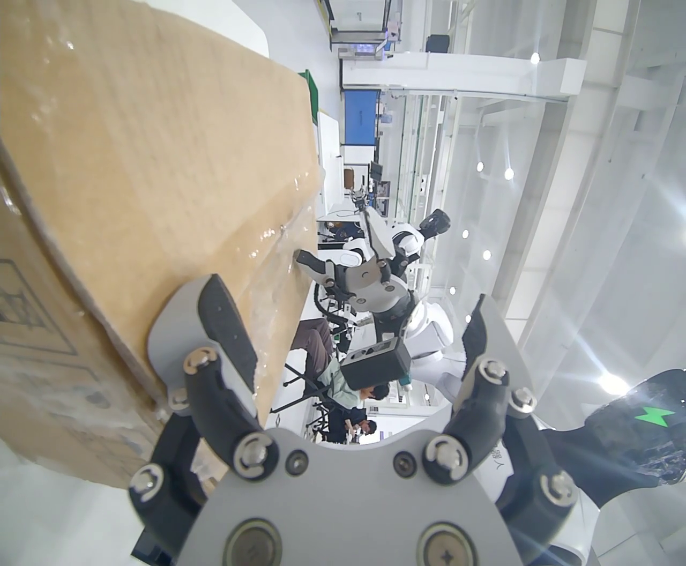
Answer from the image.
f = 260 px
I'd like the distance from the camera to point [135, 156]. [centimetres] approximately 7.4 cm
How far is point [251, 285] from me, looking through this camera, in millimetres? approximately 163 mm
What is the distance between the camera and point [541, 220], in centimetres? approximately 452.5 cm
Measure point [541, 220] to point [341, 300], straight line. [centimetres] approximately 557.7 cm
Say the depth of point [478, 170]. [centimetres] approximately 584.0 cm
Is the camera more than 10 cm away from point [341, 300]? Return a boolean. true
